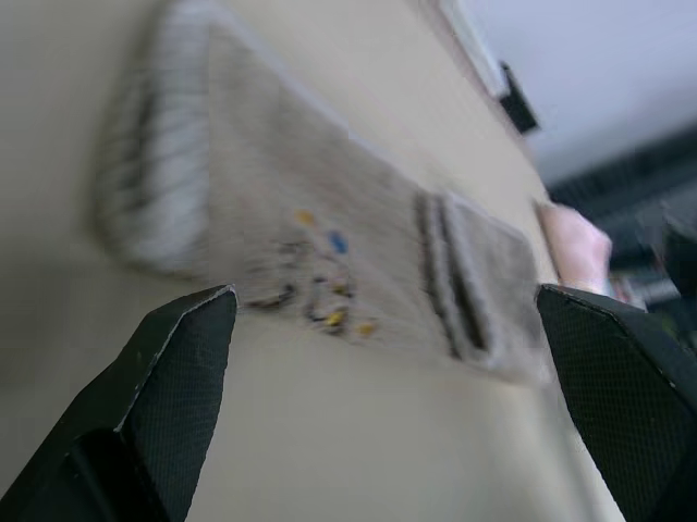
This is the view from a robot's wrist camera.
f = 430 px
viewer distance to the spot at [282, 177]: 0.152 m
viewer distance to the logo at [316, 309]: 0.146 m
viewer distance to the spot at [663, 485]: 0.061 m
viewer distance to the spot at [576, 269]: 0.628 m
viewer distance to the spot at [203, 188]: 0.120 m
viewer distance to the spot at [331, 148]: 0.190 m
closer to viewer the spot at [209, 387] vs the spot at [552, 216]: the spot at [209, 387]
